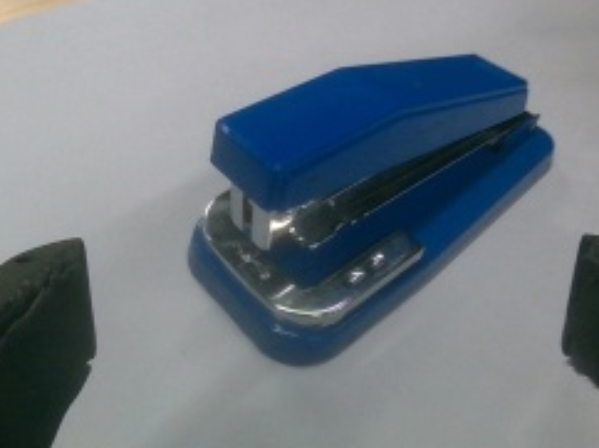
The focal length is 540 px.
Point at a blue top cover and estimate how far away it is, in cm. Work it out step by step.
Position in the image: (372, 115)
Opposite edges: (345, 67), (388, 168)
Span in pixels = √((388 - 345)² + (168 - 67)²) = 110 px
True span ≈ 2.8 cm
Depth = focal length · true span / span in pixels = 540 · 2.8 / 110 = 13.7 cm
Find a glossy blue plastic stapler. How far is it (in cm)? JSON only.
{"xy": [377, 159], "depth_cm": 13.6}
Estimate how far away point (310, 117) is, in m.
0.12
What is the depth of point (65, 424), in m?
0.13
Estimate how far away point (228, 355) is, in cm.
14.6
